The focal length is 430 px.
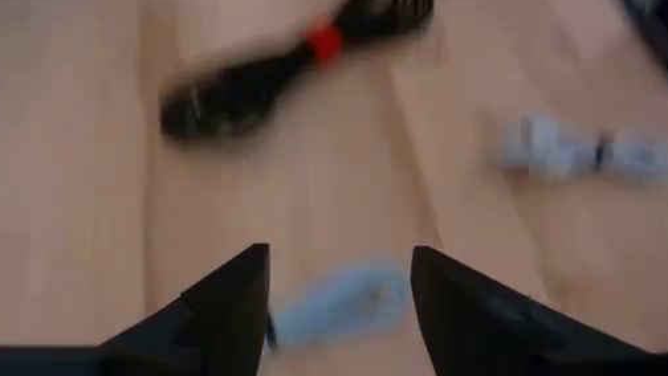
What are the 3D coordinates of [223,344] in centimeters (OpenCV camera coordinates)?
(-1.7, 2.4, 6.4)

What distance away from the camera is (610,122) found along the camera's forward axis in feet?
0.925

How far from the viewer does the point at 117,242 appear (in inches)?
7.38

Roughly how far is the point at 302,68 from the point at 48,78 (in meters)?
0.137

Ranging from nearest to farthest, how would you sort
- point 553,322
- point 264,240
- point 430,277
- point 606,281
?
point 553,322 < point 430,277 < point 264,240 < point 606,281

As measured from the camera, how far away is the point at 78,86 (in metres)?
0.222

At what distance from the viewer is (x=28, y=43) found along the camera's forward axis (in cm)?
22.9

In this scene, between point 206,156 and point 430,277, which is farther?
point 206,156

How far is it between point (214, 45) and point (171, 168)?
87 mm

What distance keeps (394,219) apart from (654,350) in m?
0.139

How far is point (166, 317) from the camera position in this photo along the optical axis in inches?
2.61

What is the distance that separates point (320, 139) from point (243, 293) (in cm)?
16.4

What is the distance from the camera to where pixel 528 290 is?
21.5 centimetres

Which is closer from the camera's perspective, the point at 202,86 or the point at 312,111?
the point at 202,86

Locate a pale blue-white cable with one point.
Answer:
(338, 303)

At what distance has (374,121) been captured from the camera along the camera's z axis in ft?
0.809

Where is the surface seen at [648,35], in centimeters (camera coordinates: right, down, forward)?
(22.2, -10.8, 31.6)

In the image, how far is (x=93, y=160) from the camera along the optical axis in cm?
20.4
